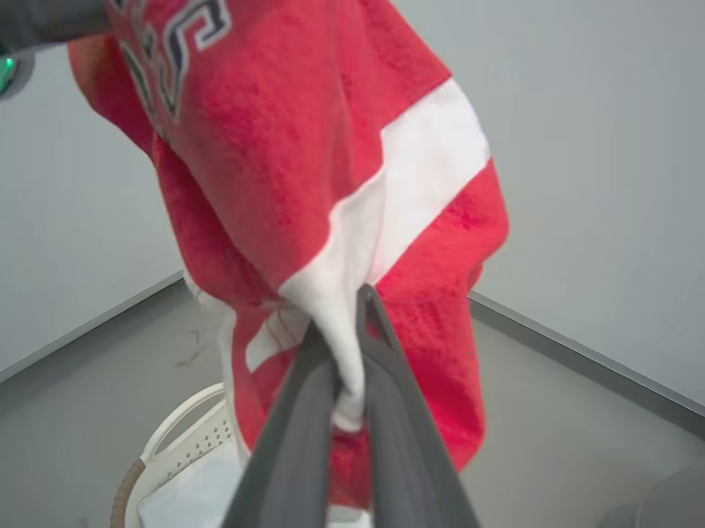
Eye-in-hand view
Find the basket and give the pixel. It may not be in the frame, in which case answer 'not visible'.
(197, 440)

Compute the norm of the vector from the spot at (504, 328) to the spot at (484, 350). Give it in centimetres. Leave out the unit.
5.9

How far is the spot at (10, 387) from where the picture was taken in centimetres? Leave out the unit.
51.8

